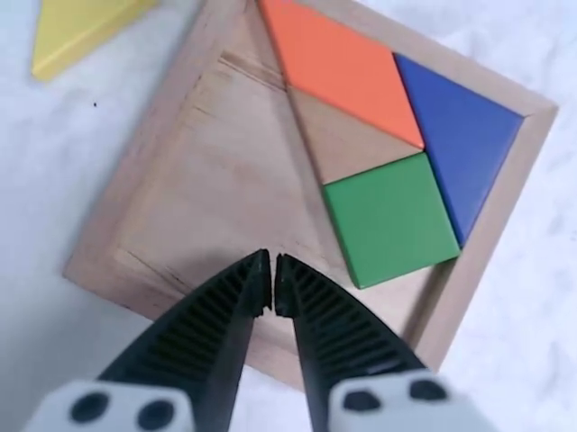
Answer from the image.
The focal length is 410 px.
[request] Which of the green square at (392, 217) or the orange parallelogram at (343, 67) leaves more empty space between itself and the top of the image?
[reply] the green square
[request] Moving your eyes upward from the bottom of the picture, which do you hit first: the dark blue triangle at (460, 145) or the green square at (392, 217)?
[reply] the green square
